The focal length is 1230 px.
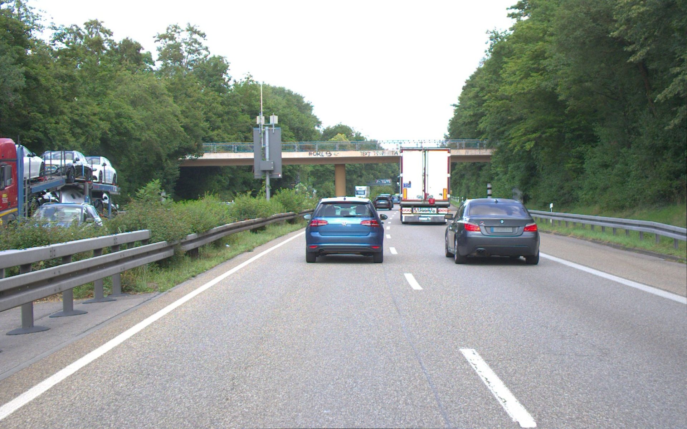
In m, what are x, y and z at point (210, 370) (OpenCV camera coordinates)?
(-1.17, 1.43, 10.98)

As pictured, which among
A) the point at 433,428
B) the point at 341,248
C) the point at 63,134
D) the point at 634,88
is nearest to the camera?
the point at 433,428

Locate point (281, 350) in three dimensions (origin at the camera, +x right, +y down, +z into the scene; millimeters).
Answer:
(-611, 1417, 12427)

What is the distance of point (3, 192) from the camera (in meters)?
40.6

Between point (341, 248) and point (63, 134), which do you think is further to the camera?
point (63, 134)

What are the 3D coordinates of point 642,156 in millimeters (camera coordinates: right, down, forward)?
(13151, -2355, 53517)

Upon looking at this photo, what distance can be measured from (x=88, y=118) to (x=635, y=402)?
212 feet

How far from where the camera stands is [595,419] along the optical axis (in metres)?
8.61

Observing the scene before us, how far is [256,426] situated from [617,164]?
53.6 metres

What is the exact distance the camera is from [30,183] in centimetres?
4135

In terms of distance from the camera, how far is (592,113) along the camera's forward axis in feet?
216

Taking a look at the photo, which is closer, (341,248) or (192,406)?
(192,406)

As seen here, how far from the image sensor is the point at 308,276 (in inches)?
939

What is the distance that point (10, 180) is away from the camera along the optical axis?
135 feet

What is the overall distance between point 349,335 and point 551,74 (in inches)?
2196

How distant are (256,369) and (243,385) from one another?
85 centimetres

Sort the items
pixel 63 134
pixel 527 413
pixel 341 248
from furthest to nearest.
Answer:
pixel 63 134, pixel 341 248, pixel 527 413

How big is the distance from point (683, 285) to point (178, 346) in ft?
39.2

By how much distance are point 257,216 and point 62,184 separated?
8.33 metres

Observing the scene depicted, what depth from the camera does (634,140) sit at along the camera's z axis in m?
57.1

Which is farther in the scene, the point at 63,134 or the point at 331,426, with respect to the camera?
the point at 63,134

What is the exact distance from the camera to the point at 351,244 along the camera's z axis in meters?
25.8

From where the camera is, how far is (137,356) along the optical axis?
12.0m
